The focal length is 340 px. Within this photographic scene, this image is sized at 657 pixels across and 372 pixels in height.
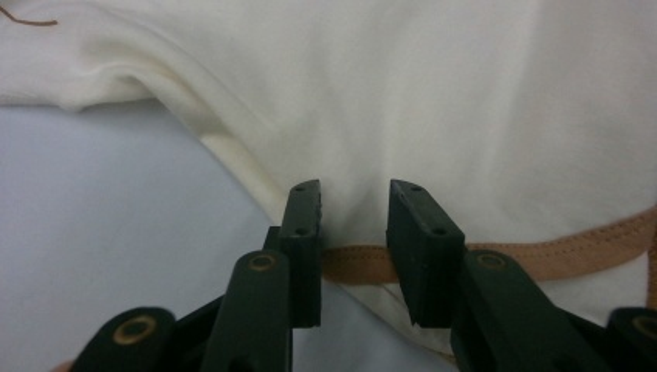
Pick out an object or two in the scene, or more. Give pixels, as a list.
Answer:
- hem band [574,251]

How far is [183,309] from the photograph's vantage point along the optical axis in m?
0.111

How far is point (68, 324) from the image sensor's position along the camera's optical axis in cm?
11.2

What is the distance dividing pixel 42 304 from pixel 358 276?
0.357 feet

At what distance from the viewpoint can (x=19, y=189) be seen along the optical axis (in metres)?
0.124

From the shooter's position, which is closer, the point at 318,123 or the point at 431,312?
the point at 431,312

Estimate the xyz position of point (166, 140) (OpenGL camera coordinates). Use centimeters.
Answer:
(-5.3, 1.5, -11.1)

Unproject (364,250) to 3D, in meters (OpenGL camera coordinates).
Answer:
(0.011, -0.018, -0.096)

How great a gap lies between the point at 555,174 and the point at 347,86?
0.067 meters

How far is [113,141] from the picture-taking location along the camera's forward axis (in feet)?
0.411

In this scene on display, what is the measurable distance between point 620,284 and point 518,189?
37 millimetres

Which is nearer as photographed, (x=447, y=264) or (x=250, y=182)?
(x=447, y=264)

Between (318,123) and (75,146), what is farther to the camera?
(75,146)

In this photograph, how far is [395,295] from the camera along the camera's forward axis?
100 mm

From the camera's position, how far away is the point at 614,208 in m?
0.109

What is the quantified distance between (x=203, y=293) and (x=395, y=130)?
3.25 inches

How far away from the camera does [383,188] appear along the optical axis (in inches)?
3.95

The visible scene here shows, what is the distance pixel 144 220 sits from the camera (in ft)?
0.389
